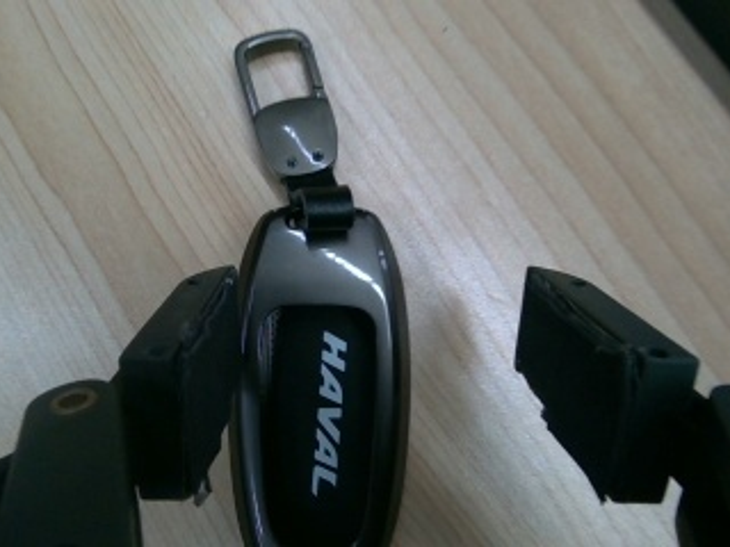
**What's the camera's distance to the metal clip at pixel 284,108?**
128 mm from the camera.

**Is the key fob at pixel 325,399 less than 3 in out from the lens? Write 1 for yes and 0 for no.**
0

